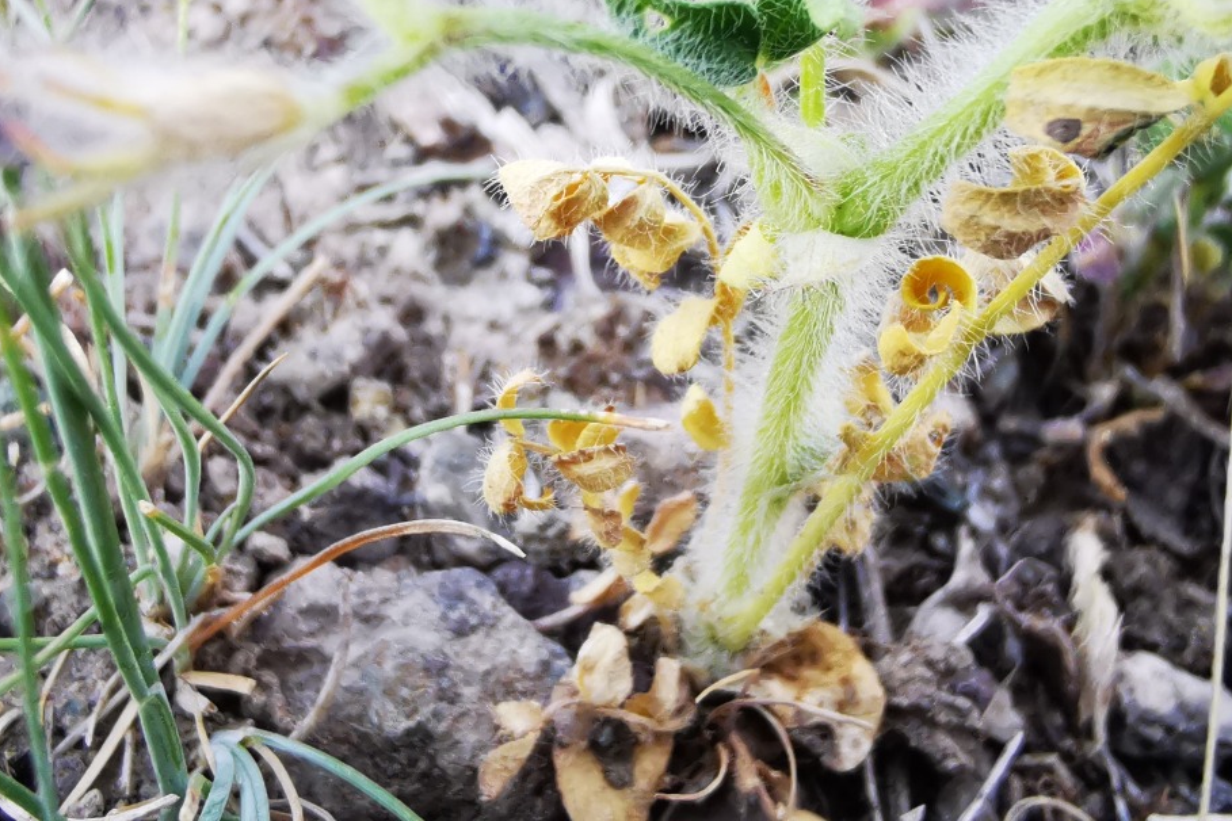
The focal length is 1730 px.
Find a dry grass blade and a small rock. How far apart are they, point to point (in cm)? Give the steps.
Dry grass blade: pixel (334, 554), depth ≈ 10.3 cm
Small rock: pixel (1173, 713), depth ≈ 10.7 cm
Gap across the image ≈ 5.2 cm
Depth gap = 10.7 - 10.3 = 0.4 cm
Distance = √(gap across the image² + depth gap²) = √(5.2² + 0.4²) = 5.2 cm
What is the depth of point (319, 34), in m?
0.14
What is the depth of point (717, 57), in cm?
7.7
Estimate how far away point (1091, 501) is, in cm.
12.0
